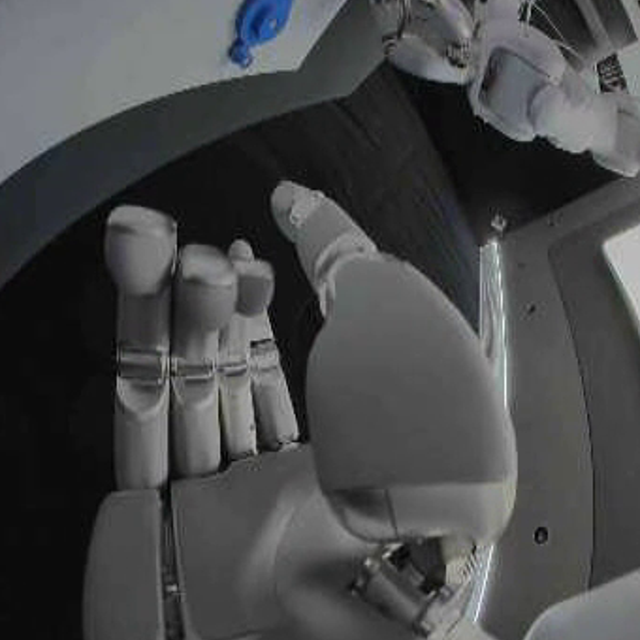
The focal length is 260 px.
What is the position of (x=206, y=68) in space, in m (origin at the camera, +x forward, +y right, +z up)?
(0.178, -0.106, 0.193)

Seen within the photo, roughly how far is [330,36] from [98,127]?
0.344m

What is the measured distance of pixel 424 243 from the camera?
158.9cm

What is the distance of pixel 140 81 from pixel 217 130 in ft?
0.629

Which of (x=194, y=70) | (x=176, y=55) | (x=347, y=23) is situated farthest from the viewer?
(x=347, y=23)

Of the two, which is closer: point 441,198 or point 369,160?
point 369,160

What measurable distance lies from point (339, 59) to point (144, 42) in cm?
42.0

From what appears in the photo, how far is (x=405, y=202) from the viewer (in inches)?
58.61

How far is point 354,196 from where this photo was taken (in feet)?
3.650

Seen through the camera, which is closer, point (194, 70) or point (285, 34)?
point (194, 70)

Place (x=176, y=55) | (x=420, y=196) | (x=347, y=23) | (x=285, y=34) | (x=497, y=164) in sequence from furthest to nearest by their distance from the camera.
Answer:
(x=497, y=164) → (x=420, y=196) → (x=347, y=23) → (x=285, y=34) → (x=176, y=55)

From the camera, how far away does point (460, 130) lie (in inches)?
86.71

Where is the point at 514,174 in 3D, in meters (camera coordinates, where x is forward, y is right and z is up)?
(2.154, 2.182, 1.236)

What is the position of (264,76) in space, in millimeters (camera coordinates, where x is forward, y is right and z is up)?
(275, -71, 266)

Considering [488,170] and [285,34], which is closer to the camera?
[285,34]

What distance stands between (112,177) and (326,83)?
18.39 inches

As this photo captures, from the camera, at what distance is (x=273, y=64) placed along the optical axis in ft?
0.852

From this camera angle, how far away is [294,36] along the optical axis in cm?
23.2

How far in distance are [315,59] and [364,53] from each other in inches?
8.11

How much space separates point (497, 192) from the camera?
2.361 meters

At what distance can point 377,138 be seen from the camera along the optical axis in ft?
4.542

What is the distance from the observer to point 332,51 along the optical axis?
13.60 inches

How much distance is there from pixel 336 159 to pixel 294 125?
0.240 metres
